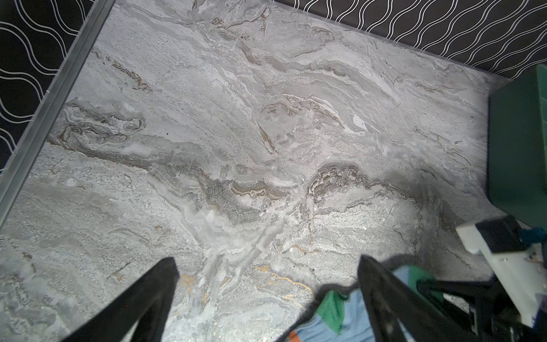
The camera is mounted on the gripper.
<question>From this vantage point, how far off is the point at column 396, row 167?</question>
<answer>14.0 inches</answer>
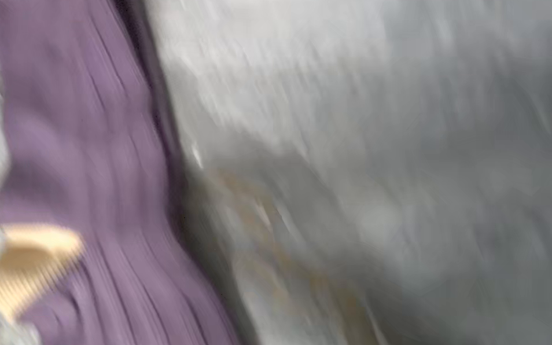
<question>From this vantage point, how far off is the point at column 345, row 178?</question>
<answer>5.3 inches</answer>
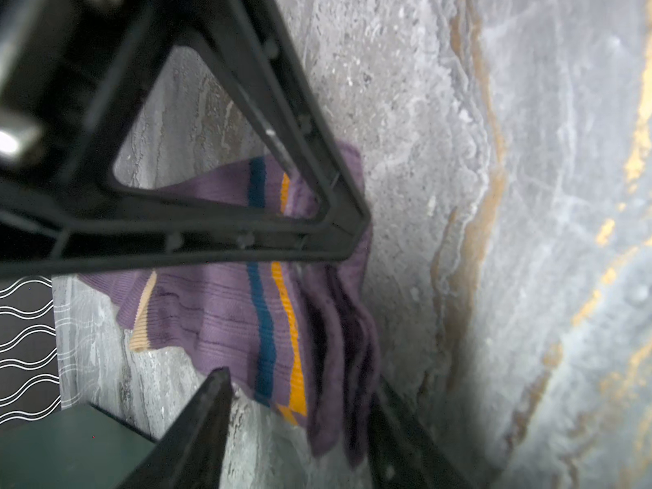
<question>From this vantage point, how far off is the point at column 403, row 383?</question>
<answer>3.7 inches</answer>
